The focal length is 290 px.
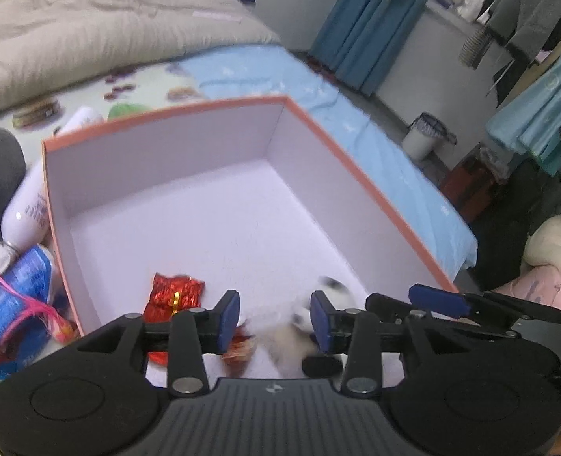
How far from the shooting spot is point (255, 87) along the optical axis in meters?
0.573

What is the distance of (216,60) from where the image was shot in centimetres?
59.3

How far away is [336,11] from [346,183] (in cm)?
218.0

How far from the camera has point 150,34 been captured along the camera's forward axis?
0.458 m

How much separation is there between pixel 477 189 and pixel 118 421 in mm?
1674

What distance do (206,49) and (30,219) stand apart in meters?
0.565

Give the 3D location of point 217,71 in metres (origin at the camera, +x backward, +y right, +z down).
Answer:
(-0.563, -0.134, -0.335)

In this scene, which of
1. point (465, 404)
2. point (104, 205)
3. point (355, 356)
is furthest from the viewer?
point (104, 205)

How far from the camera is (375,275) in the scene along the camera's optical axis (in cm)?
35.0

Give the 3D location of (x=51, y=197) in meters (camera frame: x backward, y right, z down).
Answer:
(-0.193, -0.192, -0.026)

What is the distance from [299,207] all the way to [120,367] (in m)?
0.369

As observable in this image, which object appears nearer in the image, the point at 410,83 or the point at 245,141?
the point at 245,141

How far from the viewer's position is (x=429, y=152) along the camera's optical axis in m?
1.842

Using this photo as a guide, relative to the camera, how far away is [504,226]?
3.758 ft

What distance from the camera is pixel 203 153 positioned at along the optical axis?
0.360m

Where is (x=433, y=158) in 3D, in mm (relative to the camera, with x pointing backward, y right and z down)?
(-1948, 1137, -514)

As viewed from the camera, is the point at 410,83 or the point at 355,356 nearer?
the point at 355,356

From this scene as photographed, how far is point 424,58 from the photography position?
1690 millimetres

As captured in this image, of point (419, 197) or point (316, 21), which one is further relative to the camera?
point (316, 21)

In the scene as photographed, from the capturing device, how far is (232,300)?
127 millimetres

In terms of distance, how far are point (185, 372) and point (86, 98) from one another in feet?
1.735

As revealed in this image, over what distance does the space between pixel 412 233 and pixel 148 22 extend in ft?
2.011

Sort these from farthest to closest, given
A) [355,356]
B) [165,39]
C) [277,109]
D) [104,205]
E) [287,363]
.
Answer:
[165,39], [277,109], [104,205], [287,363], [355,356]
